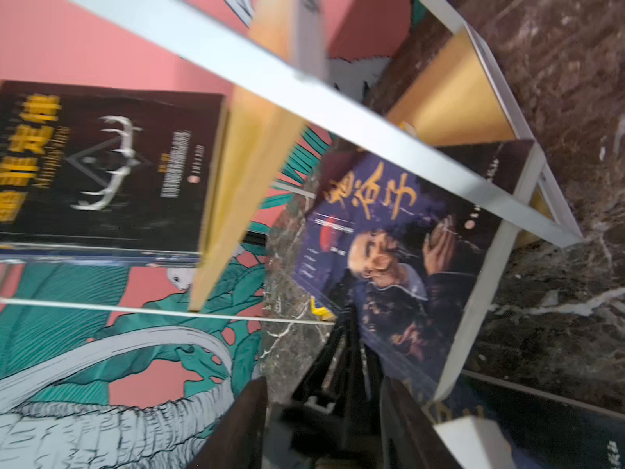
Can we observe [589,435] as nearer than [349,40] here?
Yes

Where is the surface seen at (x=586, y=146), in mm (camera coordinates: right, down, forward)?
(188, -56, 175)

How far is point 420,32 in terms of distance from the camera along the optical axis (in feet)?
1.17

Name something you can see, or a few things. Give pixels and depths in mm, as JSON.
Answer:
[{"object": "black book", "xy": [92, 163], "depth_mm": 237}]

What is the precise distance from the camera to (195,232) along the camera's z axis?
218mm

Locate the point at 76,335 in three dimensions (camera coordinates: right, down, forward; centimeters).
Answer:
(-51.4, 20.6, 58.3)

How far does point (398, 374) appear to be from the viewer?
0.17 m

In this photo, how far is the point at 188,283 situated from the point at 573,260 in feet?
2.54

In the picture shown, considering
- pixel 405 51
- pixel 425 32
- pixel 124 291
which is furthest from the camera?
pixel 124 291

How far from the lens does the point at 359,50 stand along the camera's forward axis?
414mm

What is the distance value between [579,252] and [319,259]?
218 mm

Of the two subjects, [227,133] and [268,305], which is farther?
[268,305]

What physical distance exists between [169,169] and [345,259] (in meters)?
0.18

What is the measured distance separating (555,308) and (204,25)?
238mm

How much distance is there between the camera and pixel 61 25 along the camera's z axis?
1.286 ft

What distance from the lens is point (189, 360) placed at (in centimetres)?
66.0

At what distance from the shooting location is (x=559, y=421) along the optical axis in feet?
0.48

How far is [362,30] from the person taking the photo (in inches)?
15.42
